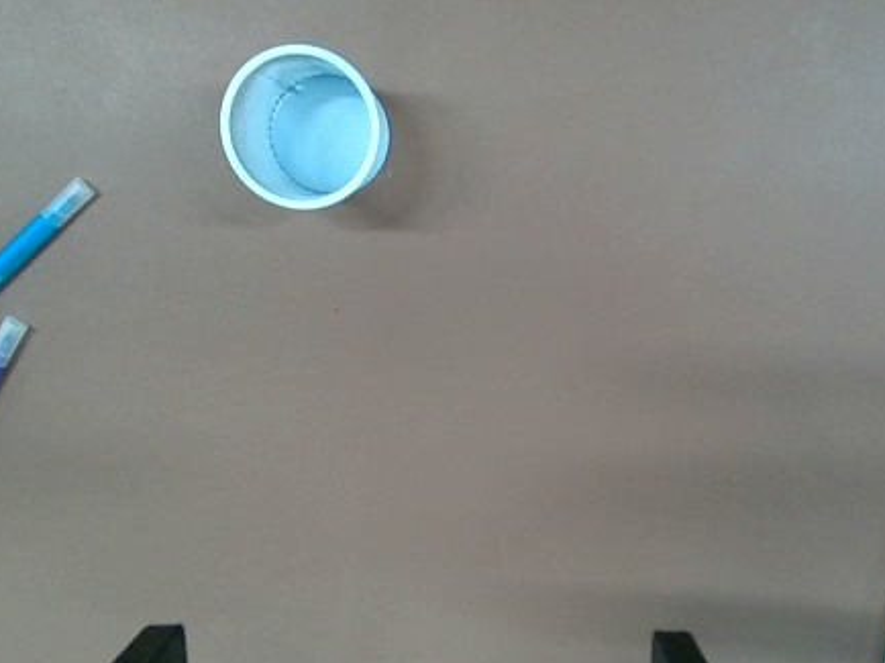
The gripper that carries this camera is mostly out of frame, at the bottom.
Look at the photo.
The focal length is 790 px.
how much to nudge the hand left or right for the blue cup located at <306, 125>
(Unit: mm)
103 millimetres to the left

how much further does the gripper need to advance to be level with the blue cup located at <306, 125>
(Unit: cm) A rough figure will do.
39 centimetres

